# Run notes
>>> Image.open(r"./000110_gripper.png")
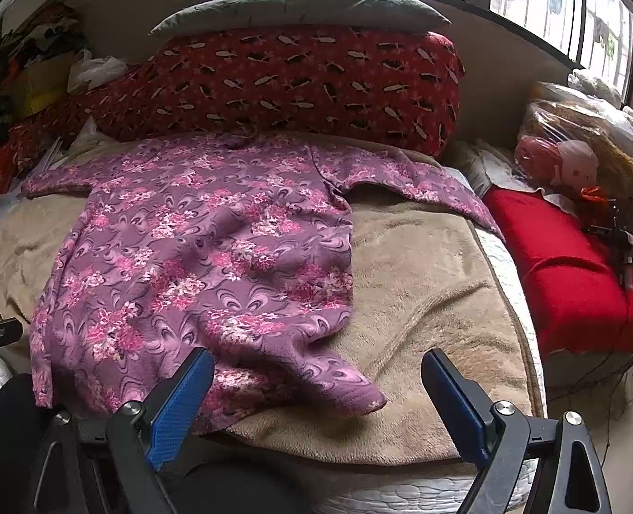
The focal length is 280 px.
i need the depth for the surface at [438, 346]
24.2 centimeters

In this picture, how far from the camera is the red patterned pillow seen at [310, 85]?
53.8 centimeters

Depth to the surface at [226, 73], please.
52.8 centimeters

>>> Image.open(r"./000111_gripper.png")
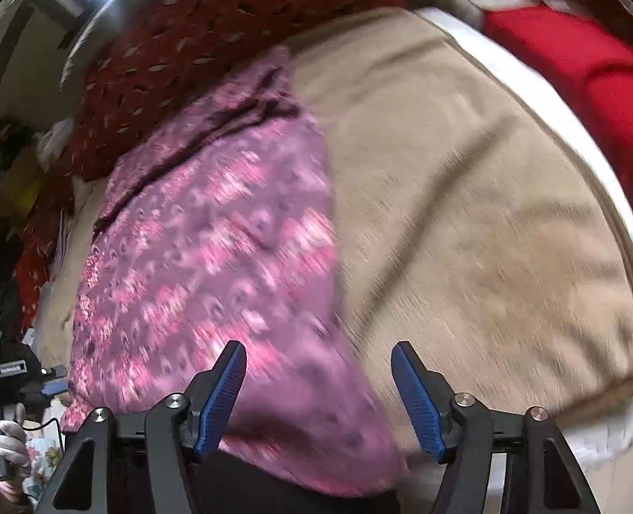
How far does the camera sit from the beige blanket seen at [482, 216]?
14.0 centimeters

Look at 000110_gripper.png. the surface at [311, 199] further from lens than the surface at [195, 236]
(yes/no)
yes

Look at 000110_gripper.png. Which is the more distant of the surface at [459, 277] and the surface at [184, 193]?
the surface at [184, 193]

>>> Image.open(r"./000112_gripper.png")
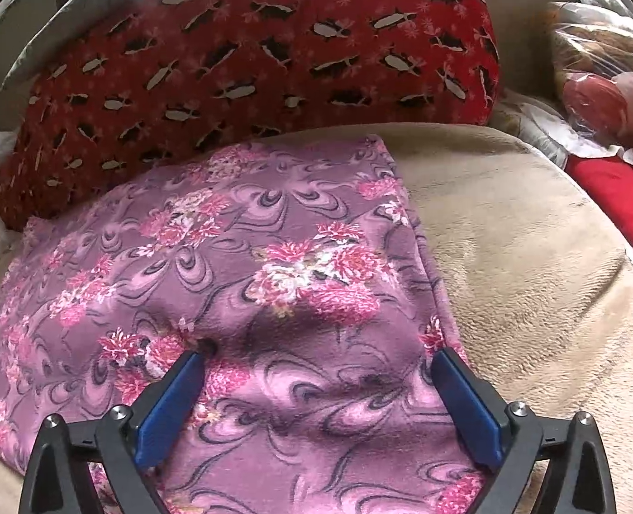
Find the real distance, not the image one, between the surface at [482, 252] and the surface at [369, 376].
8.8 centimeters

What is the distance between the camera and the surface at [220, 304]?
11.0 centimeters

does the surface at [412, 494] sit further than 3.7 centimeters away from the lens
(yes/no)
yes

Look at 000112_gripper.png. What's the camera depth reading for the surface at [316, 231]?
14.1 centimeters

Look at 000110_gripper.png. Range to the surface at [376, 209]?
38.3 centimeters

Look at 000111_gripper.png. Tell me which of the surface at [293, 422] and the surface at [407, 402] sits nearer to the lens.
the surface at [407, 402]

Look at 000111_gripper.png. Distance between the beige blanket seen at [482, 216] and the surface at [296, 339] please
12.8 centimeters

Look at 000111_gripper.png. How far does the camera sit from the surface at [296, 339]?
15.3 centimeters

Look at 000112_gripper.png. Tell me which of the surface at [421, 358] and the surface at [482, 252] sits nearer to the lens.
the surface at [421, 358]

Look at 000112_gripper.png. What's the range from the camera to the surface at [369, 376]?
9.2 centimeters

